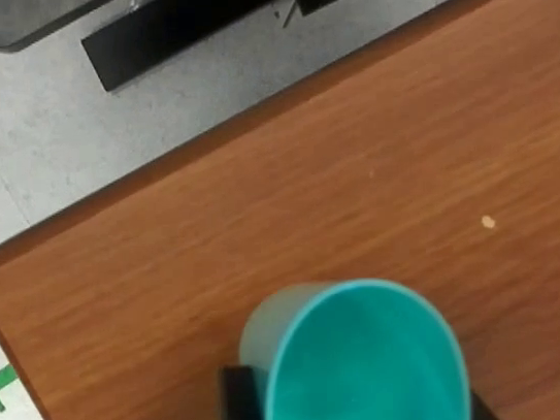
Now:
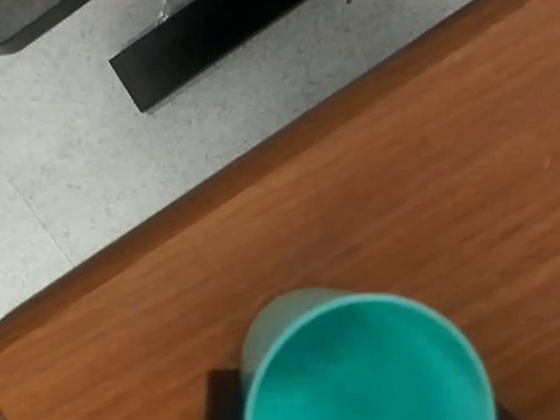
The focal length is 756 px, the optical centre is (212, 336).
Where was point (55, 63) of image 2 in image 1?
hidden
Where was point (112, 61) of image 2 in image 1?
[84, 41]
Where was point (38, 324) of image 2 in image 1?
[23, 251]
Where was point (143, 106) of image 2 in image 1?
[109, 86]
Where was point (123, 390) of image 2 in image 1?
[79, 302]
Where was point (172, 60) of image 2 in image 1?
[140, 47]
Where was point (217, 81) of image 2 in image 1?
[179, 69]
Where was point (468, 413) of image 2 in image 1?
moved
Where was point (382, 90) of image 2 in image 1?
[269, 114]
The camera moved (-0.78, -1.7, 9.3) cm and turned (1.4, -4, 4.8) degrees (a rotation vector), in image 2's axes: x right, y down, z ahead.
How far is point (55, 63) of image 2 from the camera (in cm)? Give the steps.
Match in image 1: hidden, so can't triangulate
Depth by eye ~ 90.9 cm
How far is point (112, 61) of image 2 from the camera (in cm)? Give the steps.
Match in image 1: (84, 41)
Lens distortion: small
Without the rotation = (84, 41) rotated by (-1.4, 4, -4.8) degrees = (116, 74)
Parallax in y = 74 - 61 = 13 px
Pixels from centre = 74 - 336 = -262 px
Depth = (focal length * move down - pixels from centre * move ahead) / parallax = (756 * (-1.7) - (-262) * 9.3) / 13 = (-1285.2 - (-2436.6)) / 13 = 1151.4 / 13 = 88.6 cm
